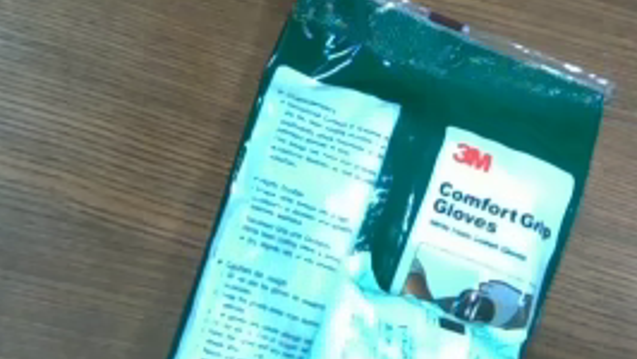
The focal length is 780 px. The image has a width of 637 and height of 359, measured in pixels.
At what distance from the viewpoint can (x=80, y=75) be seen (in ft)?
0.979

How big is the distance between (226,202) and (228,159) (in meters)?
0.021

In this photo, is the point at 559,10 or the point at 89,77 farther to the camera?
the point at 559,10

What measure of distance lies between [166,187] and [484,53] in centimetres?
13.9

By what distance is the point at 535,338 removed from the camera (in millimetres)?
327

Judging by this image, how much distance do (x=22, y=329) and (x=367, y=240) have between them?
0.133 meters

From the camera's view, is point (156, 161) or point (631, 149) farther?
point (631, 149)

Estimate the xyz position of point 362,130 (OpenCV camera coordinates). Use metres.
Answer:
(0.017, -0.020, 0.300)

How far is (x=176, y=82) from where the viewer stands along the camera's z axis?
0.304m

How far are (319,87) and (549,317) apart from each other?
0.440ft

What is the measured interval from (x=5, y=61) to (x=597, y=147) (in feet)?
0.800

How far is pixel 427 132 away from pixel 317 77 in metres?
0.048

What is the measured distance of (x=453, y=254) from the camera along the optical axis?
1.004 feet

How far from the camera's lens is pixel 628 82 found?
335 millimetres

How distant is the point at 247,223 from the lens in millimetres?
294

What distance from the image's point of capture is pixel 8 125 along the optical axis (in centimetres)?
29.4

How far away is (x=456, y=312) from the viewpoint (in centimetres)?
30.5

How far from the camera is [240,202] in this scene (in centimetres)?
29.4

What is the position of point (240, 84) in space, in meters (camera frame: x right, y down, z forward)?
(-0.031, -0.038, 0.308)

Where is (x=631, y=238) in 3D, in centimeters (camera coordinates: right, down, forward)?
(13.1, 2.4, 33.4)

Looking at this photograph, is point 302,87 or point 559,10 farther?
point 559,10
